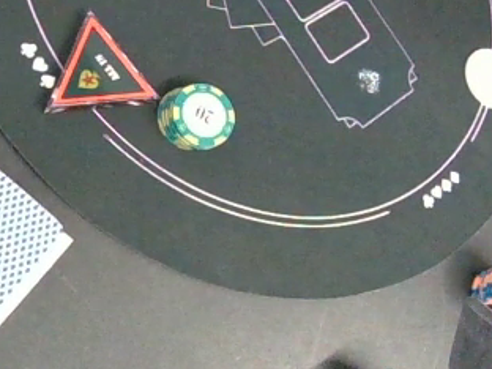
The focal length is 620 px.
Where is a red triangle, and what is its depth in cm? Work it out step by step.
Location: (100, 76)
Edge pixels: (92, 12), (102, 105)
Size in pixels = sqrt((102 - 92)^2 + (105 - 12)^2) = 94 px
True size ≈ 5.8 cm
Distance from the camera = focal length * true size / size in pixels = 620 * 5.8 / 94 = 38.3 cm
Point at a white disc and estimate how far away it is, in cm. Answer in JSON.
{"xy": [489, 73], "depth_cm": 48.4}
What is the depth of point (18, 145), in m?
0.35
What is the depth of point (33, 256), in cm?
30.3
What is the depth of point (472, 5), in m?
0.50
